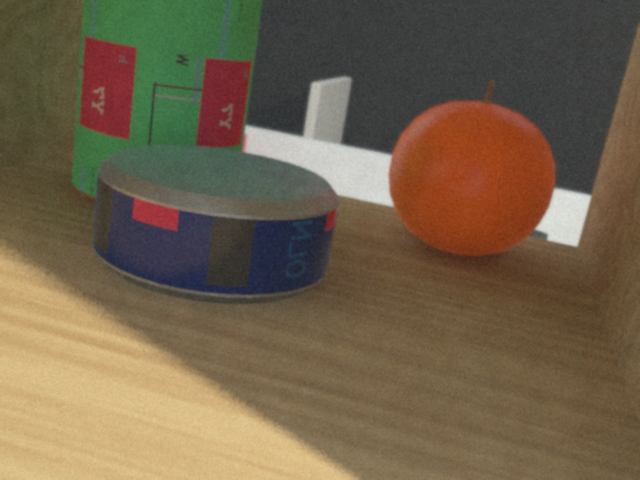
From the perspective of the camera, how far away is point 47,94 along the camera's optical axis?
0.366 meters

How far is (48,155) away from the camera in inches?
14.91

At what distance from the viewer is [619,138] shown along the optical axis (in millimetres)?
331

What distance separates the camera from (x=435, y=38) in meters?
3.012

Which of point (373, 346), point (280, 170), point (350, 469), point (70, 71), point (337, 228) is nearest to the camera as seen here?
point (350, 469)

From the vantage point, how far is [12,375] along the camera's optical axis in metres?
0.173

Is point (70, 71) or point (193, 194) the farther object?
point (70, 71)

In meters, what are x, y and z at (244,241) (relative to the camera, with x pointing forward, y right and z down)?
(0.225, -0.023, 0.000)

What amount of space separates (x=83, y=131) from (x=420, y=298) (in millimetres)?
156

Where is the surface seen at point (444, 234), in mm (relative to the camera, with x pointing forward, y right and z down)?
(308, 52, -2)

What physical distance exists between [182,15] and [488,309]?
0.529ft

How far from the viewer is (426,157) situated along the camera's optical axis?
30.2 centimetres

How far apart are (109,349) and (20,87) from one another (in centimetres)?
20.1

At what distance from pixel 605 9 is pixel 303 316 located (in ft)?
9.304

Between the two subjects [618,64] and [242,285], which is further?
[618,64]

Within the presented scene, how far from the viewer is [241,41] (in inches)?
11.88

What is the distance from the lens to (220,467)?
152mm

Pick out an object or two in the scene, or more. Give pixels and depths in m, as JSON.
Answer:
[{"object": "can", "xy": [213, 223], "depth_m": 0.221}]
